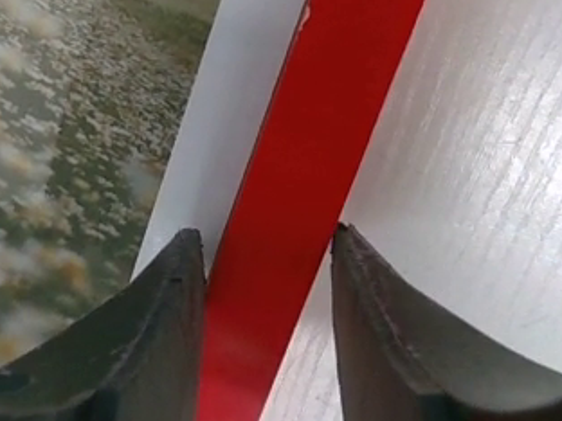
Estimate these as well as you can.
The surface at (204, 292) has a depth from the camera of 13.8 centimetres.
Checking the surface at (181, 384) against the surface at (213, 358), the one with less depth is the surface at (181, 384).
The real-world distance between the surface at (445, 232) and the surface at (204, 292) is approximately 5.3 centimetres.
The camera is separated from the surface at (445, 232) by 15.2 centimetres.
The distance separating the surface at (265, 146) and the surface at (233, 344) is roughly 4.5 centimetres.
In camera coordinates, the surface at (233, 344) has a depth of 15.4 centimetres.
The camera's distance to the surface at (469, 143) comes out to 14.6 centimetres.
